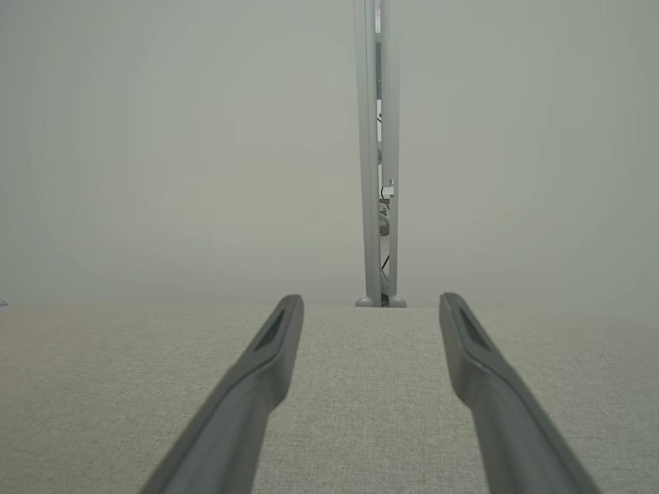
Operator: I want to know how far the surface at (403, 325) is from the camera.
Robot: Around 403 mm
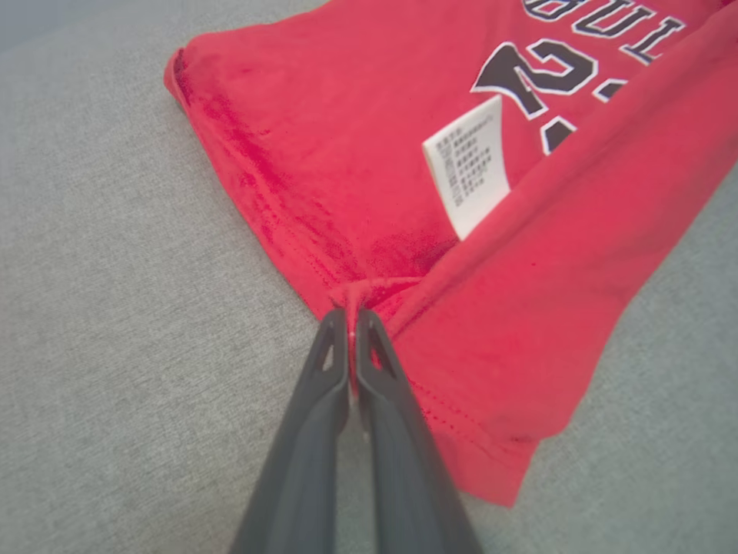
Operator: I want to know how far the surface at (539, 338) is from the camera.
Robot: Around 146 mm
